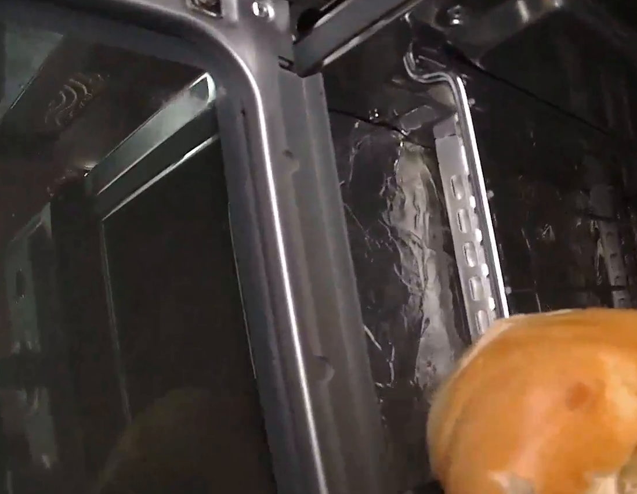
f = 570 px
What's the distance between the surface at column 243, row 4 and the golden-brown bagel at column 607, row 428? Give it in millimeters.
154 millimeters

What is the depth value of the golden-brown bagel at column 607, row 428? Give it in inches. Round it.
4 inches

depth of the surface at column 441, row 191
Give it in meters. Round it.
0.24 meters

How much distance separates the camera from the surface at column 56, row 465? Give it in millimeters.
174 millimeters

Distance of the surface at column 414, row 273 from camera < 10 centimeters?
Nope

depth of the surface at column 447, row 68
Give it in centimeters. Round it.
18 centimeters

